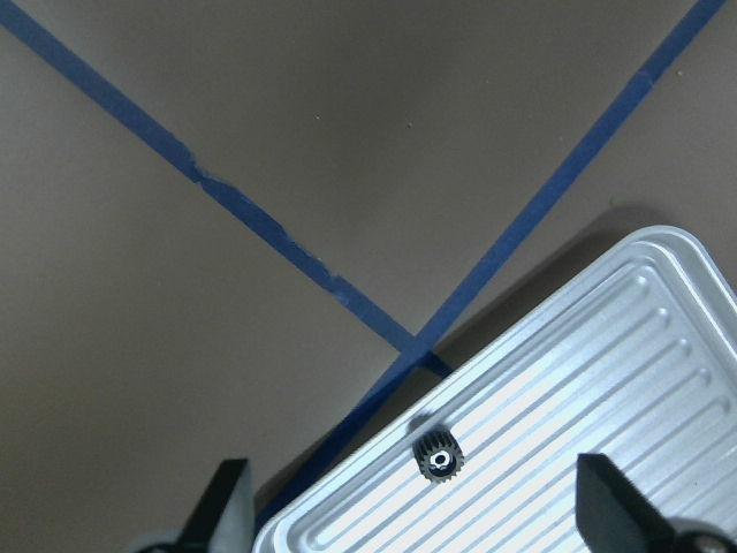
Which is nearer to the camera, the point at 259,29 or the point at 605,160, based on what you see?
the point at 259,29

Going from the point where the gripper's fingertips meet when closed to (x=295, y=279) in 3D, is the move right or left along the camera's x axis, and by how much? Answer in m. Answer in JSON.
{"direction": "left", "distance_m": 0.046}

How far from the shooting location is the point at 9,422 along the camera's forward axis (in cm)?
24.5

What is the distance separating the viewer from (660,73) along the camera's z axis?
243 mm

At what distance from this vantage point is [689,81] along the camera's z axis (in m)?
0.24

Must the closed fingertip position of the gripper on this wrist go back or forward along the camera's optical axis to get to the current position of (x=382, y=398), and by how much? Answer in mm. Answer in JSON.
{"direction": "forward", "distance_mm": 99}

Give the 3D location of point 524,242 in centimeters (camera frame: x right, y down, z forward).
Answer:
(7.2, -1.6, 25.1)

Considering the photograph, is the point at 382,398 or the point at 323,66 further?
the point at 382,398

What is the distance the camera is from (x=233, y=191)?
23.6cm

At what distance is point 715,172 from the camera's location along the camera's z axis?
0.25m

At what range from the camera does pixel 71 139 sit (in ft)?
0.74

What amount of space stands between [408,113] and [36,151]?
0.16 metres

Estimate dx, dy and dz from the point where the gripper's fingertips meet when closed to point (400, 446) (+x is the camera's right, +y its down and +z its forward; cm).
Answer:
(0.2, 2.4, 9.9)

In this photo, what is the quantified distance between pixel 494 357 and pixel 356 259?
3.19 inches

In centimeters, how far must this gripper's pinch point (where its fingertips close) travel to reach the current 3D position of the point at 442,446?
9.3

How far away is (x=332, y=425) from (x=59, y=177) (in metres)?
0.17

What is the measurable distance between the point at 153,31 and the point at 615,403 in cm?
27.2

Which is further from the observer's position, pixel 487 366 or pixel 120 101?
pixel 487 366

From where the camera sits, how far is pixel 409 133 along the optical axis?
0.24 meters

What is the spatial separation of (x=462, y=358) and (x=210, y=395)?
0.396ft

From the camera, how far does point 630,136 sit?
247 millimetres

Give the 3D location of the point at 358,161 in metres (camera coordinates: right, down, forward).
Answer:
(-0.005, -0.051, 0.239)

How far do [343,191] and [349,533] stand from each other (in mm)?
168

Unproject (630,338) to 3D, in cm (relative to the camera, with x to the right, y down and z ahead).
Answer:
(12.6, 3.0, 26.1)

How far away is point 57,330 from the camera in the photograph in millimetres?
240
